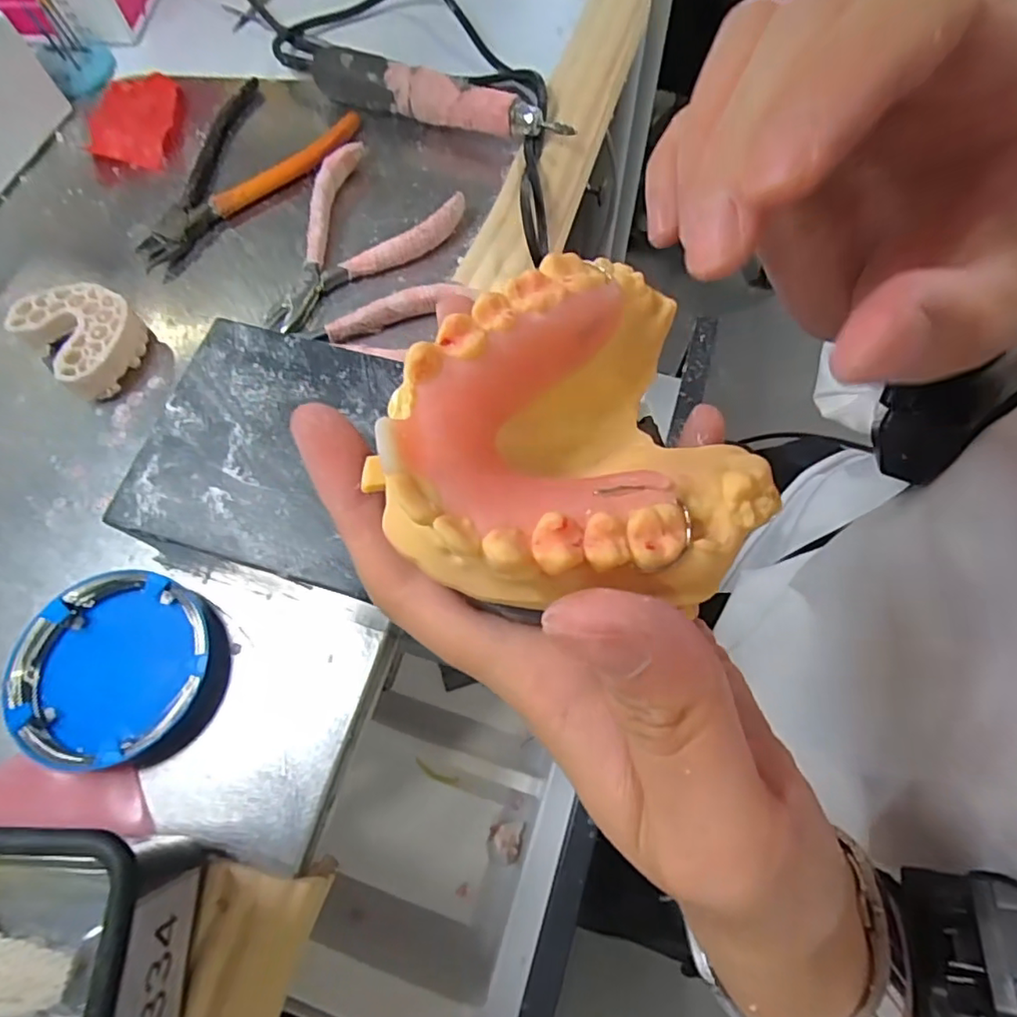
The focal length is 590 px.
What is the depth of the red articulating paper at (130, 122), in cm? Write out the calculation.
Opposite edges: (152, 74), (152, 171)
True span: about 6.2 cm
Span in the image = 171 - 74 = 97 px
Depth = focal length * true span / span in the image = 590 * 6.2 / 97 = 37.7 cm
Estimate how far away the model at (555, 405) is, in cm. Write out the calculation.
Opposite edges: (360, 482), (774, 482)
True span: about 8.2 cm
Span in the image = 774 - 360 = 414 px
Depth = focal length * true span / span in the image = 590 * 8.2 / 414 = 11.7 cm
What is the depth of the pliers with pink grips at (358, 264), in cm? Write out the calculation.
Opposite edges: (364, 144), (272, 329)
True span: about 11.4 cm
Span in the image = sqrt((364 - 272)^2 + (329 - 144)^2) = 207 px
Depth = focal length * true span / span in the image = 590 * 11.4 / 207 = 32.5 cm
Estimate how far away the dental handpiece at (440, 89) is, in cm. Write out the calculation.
Opposite edges: (310, 69), (575, 129)
True span: about 16.3 cm
Span in the image = sqrt((575 - 310)^2 + (129 - 69)^2) = 272 px
Depth = focal length * true span / span in the image = 590 * 16.3 / 272 = 35.4 cm
